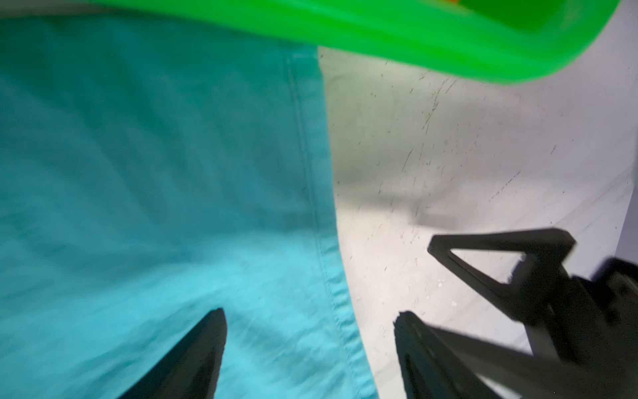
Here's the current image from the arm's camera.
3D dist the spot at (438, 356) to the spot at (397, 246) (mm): 128
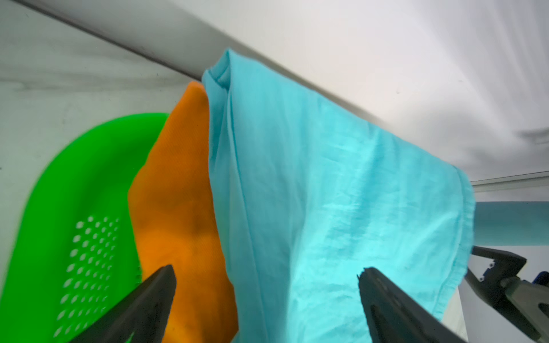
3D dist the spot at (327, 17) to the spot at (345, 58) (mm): 54
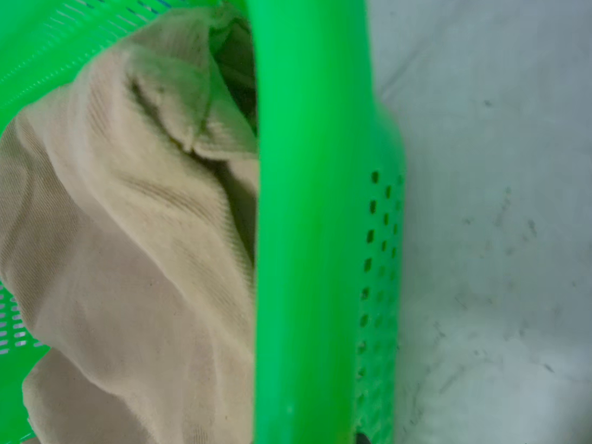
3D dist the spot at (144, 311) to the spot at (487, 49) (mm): 181
